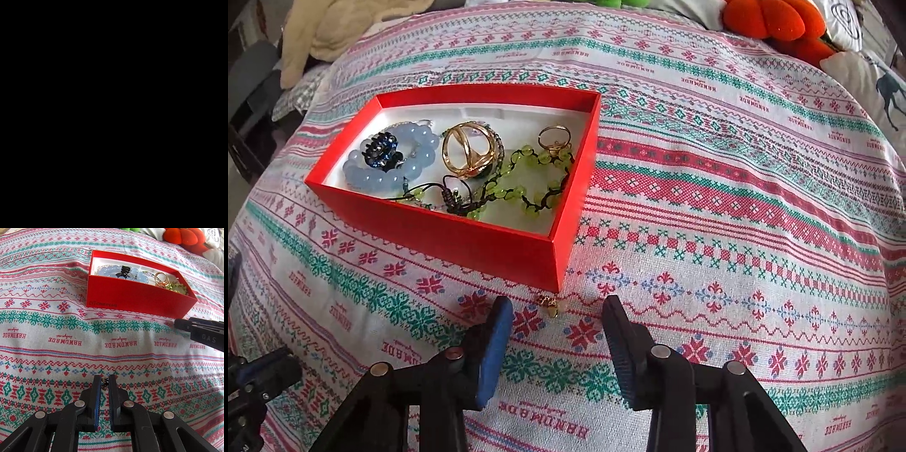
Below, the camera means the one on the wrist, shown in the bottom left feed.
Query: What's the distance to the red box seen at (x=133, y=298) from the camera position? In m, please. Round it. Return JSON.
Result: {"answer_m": 0.18}
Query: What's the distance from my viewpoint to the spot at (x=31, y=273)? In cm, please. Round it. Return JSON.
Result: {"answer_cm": 19}
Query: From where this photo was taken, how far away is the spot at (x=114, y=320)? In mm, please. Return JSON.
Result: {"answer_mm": 173}
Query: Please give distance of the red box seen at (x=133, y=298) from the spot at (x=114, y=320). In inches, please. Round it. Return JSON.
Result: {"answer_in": 2}
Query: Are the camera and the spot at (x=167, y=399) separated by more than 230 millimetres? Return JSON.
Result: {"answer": false}
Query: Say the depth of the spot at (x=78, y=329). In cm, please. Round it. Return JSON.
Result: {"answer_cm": 15}
